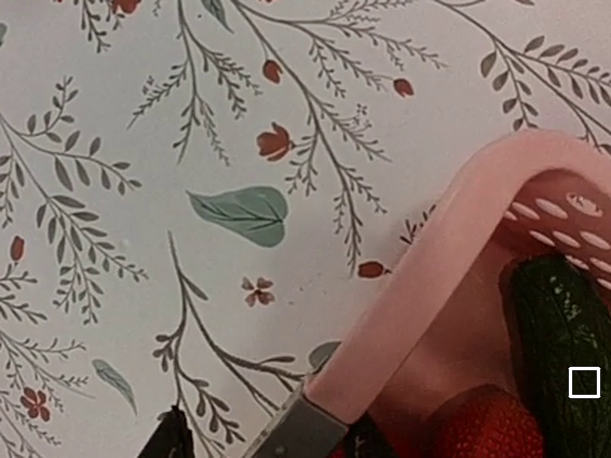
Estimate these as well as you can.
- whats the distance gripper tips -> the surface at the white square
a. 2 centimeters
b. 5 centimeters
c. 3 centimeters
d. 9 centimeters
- d
